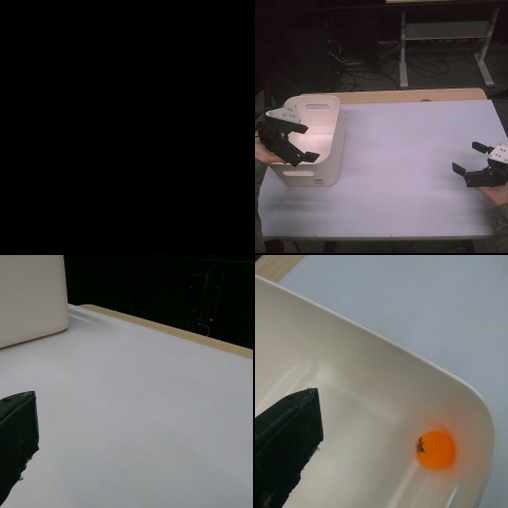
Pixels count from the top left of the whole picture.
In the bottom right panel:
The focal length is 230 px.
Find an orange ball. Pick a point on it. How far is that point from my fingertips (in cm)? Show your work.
Where the fingertips would meet: pixel (432, 397), depth ≈ 11.4 cm
Orange ball: pixel (434, 448), depth ≈ 25.9 cm
Forward = object depth − fingertip depth = 25.9 − 11.4 = 14.5 cm
Right of the fingertips ≈ 1.5 cm
Down from the fingertips ≈ 6.8 cm
Distance = √(forward² + right² + down²) = √(14.5² + 1.5² + 6.8²) = 16.1 cm
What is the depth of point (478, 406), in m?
0.14
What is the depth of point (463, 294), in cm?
35.7
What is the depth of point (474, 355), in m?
0.32
